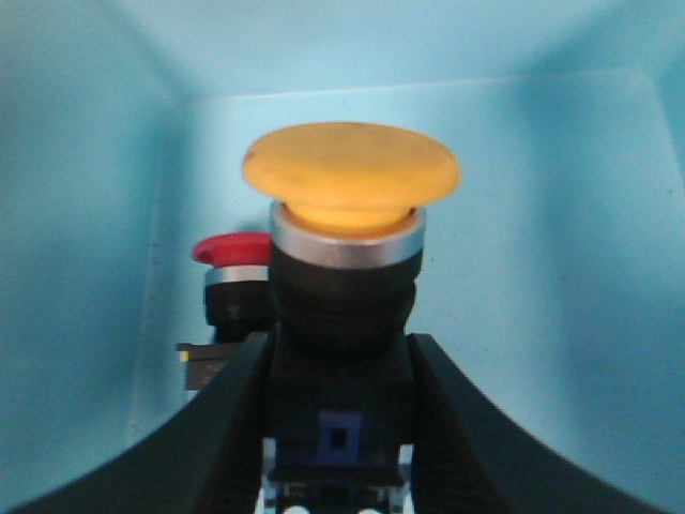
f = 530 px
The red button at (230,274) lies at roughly 0.182 m from the camera.
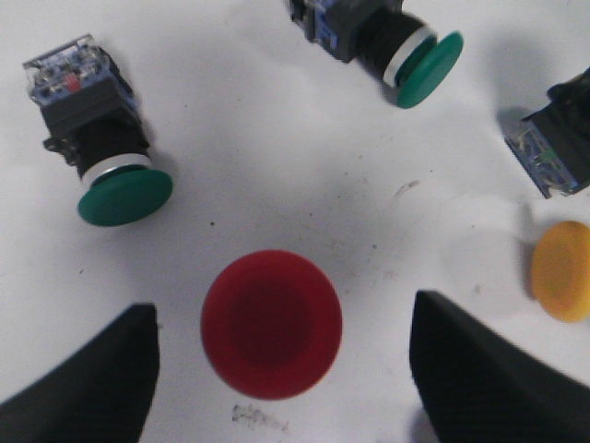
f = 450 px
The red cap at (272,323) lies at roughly 0.126 m from the camera.
